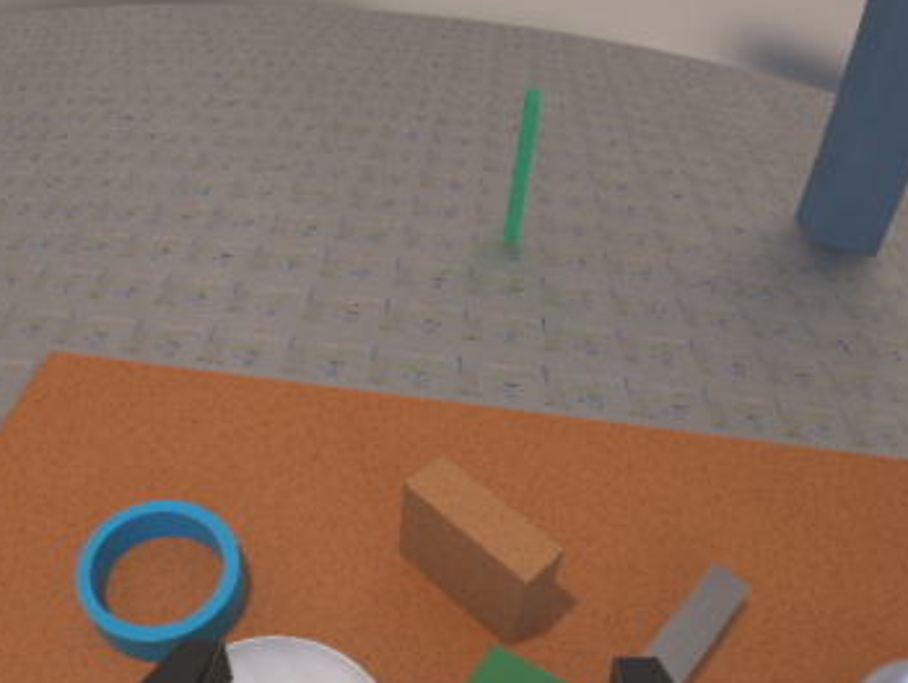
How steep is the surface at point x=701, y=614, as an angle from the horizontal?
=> 0 deg.
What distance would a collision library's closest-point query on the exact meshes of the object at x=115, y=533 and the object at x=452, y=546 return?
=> 0.090 m.
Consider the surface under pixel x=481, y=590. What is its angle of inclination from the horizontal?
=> 90 deg.
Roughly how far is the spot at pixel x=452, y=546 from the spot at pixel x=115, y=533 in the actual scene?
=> 0.191 m.
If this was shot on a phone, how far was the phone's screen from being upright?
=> 38 deg.
